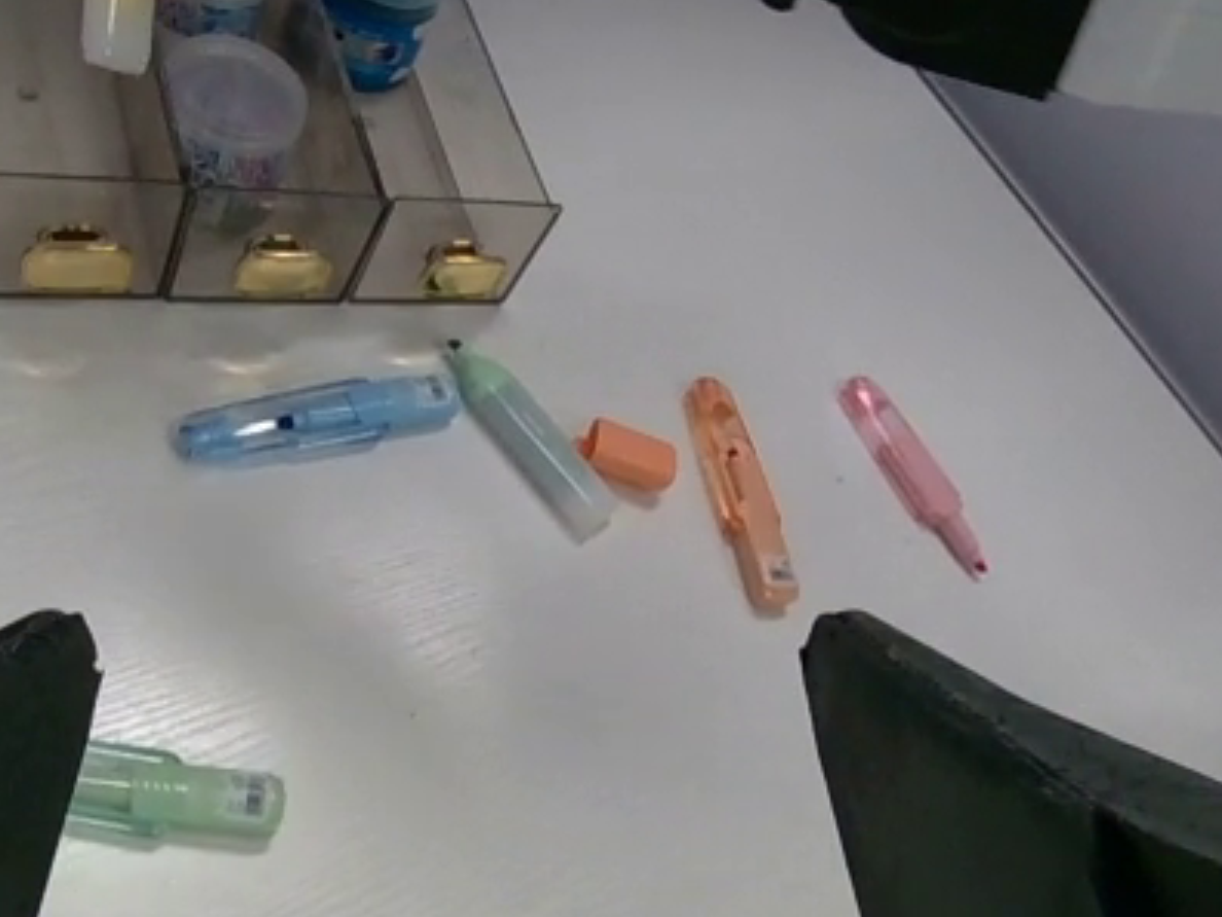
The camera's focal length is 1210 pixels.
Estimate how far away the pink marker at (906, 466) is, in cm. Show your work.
True size ≈ 11.5 cm
Edges: (846, 385), (985, 570)
Apparent size = √((985 − 846)² + (570 − 385)²) = 231 px
Distance = focal length × true size ÷ apparent size = 1210 × 11.5 ÷ 231 = 60.2 cm
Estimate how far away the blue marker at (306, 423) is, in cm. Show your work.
True size ≈ 11.8 cm
Edges: (176, 449), (454, 395)
Apparent size = √((454 − 176)² + (449 − 395)²) = 283 px
Distance = focal length × true size ÷ apparent size = 1210 × 11.8 ÷ 283 = 50.5 cm
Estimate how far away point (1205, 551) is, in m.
0.678
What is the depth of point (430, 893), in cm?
40.8
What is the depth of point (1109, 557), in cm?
64.1
